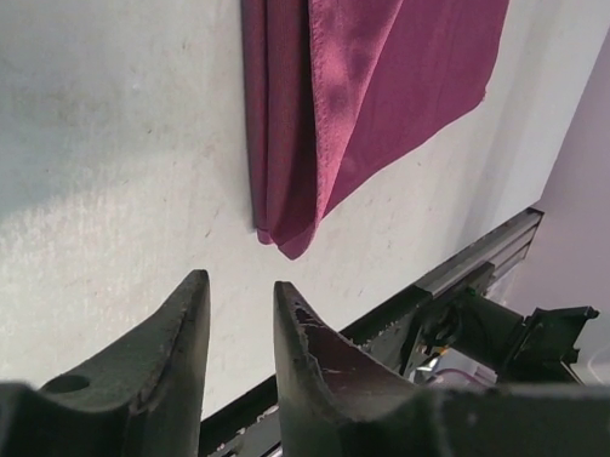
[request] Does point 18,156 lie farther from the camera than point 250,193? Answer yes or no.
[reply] No.
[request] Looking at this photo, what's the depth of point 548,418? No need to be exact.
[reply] Approx. 3 cm.
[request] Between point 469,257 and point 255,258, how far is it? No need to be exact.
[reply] Approx. 38 cm.
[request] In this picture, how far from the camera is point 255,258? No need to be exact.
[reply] Approx. 24 cm.
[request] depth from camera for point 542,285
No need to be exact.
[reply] Approx. 83 cm.
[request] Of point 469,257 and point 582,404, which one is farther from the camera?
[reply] Point 469,257.
